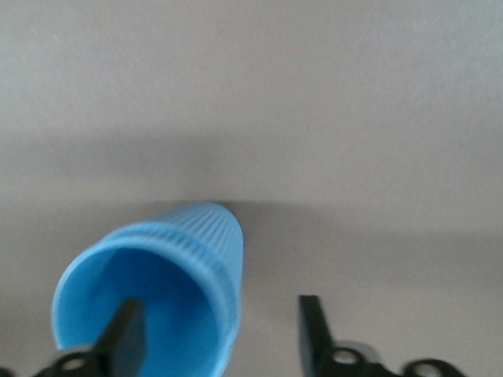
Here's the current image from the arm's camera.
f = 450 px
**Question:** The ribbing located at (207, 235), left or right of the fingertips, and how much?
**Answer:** Left by 0.011 metres.

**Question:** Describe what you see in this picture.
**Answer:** A ribbed blue cup lies on its side on a plain pale grey surface, with two black gripper fingers at the bottom edge and one of them in front of the cup's opening.

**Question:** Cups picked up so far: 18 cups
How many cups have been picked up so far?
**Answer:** So far, 18 cups have been picked up.

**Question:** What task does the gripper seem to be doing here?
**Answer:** It seems to be reaching to pick up a blue cup lying on its side.

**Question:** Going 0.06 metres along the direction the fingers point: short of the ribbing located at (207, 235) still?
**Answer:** Yes.

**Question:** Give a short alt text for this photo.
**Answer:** Blue ribbed cup between gripper fingers

